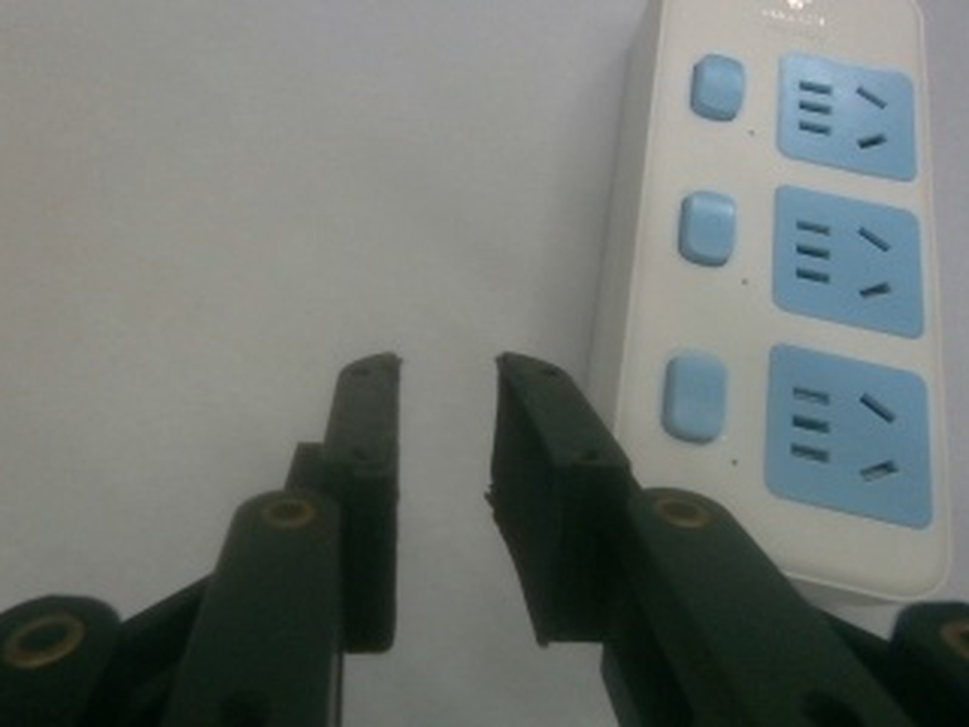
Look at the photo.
Direction in the image for moving the power strip at column 767, row 380 to the blue switch at column 719, row 89? Answer up or down. -> Up.
Is the blue switch at column 719, row 89 less broad than 3.1 centimetres? -> Yes.
